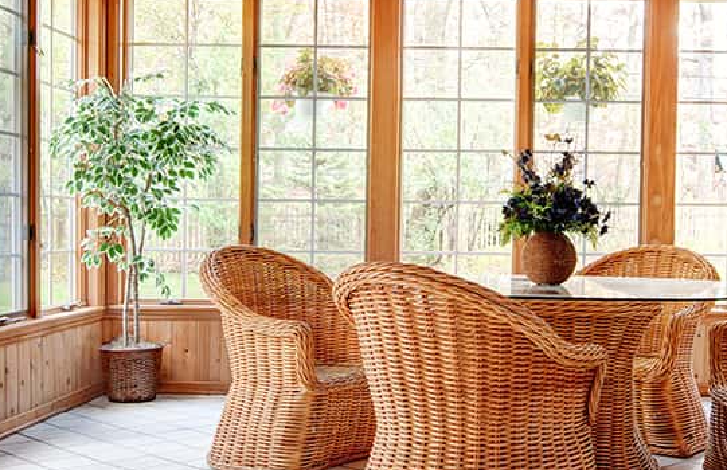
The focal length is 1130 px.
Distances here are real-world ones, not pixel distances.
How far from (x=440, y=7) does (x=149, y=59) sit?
170cm

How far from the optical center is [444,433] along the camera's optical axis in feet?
11.0

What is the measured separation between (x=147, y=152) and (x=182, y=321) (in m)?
1.19

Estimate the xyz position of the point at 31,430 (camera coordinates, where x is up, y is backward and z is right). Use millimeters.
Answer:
(-897, -5297, -1529)

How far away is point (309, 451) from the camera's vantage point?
4422 millimetres

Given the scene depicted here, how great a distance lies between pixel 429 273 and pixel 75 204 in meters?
3.46

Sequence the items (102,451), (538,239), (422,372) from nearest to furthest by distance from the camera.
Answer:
(422,372) < (538,239) < (102,451)

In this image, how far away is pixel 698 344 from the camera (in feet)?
21.0

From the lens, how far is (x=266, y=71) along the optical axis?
21.1 ft

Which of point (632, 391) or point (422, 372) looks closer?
point (422, 372)

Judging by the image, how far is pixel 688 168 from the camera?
254 inches

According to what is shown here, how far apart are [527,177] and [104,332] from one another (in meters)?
3.19

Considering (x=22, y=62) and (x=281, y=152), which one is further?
(x=281, y=152)

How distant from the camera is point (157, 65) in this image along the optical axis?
6.47 metres

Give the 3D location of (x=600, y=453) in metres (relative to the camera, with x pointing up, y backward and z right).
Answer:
(-0.77, -4.05, 0.84)

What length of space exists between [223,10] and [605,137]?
2.31 m

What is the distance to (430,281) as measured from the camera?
3172 mm

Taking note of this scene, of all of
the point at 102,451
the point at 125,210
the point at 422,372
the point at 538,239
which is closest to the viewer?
the point at 422,372

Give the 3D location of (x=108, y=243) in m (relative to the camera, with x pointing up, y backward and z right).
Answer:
(-0.04, -5.86, -1.32)

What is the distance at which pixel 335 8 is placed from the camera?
6.39 metres

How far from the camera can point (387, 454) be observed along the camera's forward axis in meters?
3.51

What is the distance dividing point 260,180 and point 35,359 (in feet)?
5.39
